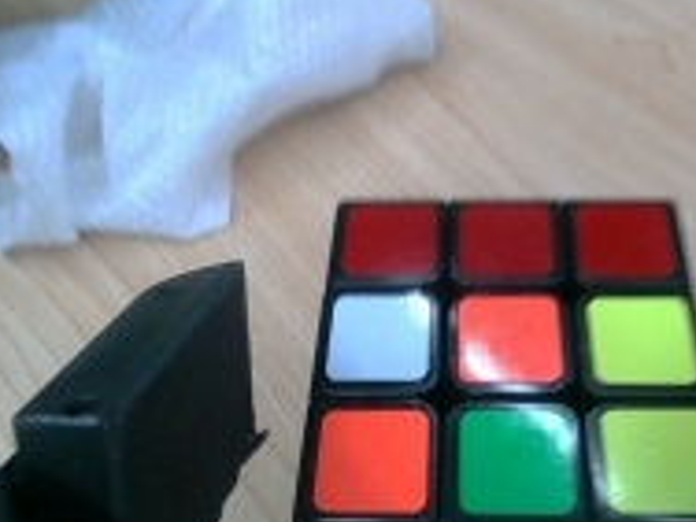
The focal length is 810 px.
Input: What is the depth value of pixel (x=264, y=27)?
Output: 21.4 cm
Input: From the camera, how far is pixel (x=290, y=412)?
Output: 17.5 cm
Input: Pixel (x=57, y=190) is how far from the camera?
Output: 20.8 cm
